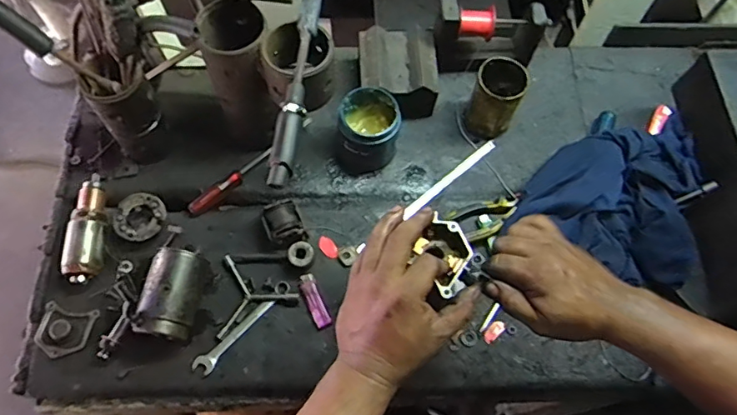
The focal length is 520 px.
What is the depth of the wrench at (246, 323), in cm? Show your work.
Edges: (193, 372), (284, 281)
Physical size parallel to the image plane ~ 18.1 cm
Apparent size = sqrt((284 - 193)**2 + (372 - 281)**2) = 129 px
Depth = focal length * physical size / apparent size = 520 * 18.1 / 129 = 73.0 cm
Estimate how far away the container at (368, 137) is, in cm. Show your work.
Edges: (368, 87), (368, 173)
Physical size parallel to the image plane ~ 13.2 cm
Apparent size = 173 - 87 = 86 px
Depth = focal length * physical size / apparent size = 520 * 13.2 / 86 = 79.8 cm
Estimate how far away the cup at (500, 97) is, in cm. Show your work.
Edges: (510, 57), (482, 139)
Physical size parallel to the image plane ~ 13.7 cm
Apparent size = sqrt((510 - 482)**2 + (139 - 57)**2) = 87 px
Depth = focal length * physical size / apparent size = 520 * 13.7 / 87 = 81.9 cm
